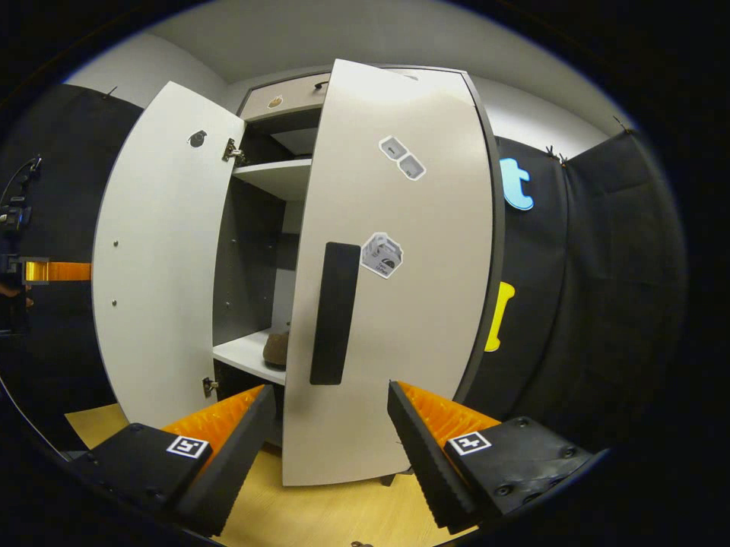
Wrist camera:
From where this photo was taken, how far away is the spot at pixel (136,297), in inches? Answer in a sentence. In camera coordinates, the spot at pixel (136,297) has a depth of 9.7 inches.
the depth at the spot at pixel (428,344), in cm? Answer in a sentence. The range from the camera to the spot at pixel (428,344) is 30.6 centimetres.
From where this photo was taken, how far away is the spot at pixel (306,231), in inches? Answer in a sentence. The distance from the camera to the spot at pixel (306,231) is 10.8 inches.
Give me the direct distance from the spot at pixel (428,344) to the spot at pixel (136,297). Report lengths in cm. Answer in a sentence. The spot at pixel (428,344) and the spot at pixel (136,297) sit about 44.7 centimetres from each other.
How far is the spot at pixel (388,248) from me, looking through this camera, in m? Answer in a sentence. In camera coordinates, the spot at pixel (388,248) has a depth of 0.291 metres.
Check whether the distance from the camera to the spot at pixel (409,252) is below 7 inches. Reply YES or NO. NO
